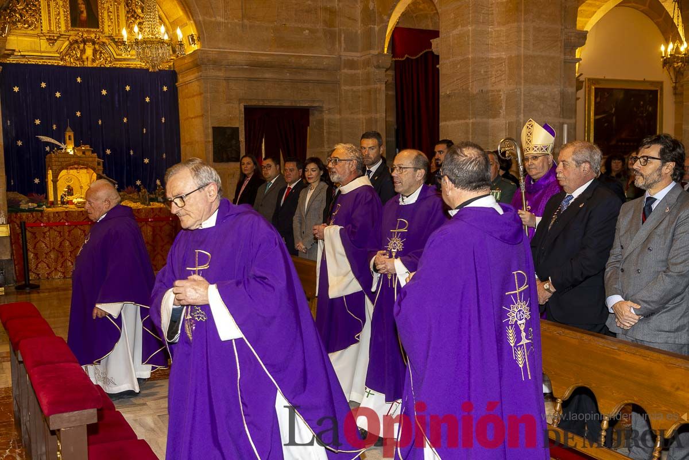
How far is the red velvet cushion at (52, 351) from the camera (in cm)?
351.2
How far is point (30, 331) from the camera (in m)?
4.109
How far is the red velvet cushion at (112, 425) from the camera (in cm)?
361.9
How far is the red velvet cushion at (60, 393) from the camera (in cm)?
287.5
